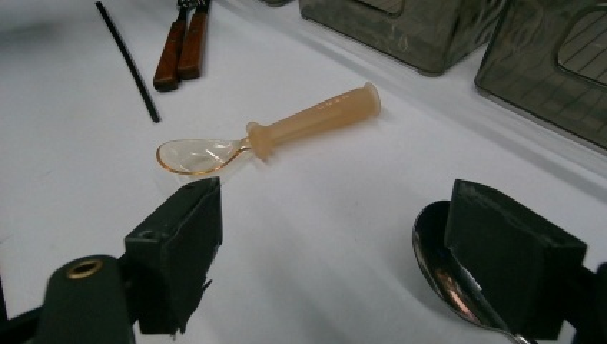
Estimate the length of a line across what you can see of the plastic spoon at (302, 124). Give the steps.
Actual size ≈ 13.2 cm
Edges: (163, 165), (379, 102)
Size in the image = sqrt((379 - 163)^2 + (165 - 102)^2) = 225 px
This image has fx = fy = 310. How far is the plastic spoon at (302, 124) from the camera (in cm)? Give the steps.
Distance from the camera = focal length * actual size / size in the image = 310 * 13.2 / 225 = 18.2 cm
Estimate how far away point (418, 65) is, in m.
0.213
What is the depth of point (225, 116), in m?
0.207
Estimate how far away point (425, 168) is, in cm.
16.4
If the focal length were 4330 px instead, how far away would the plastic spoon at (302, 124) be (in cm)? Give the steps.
Distance from the camera = focal length * actual size / size in the image = 4330 * 13.2 / 225 = 254.0 cm
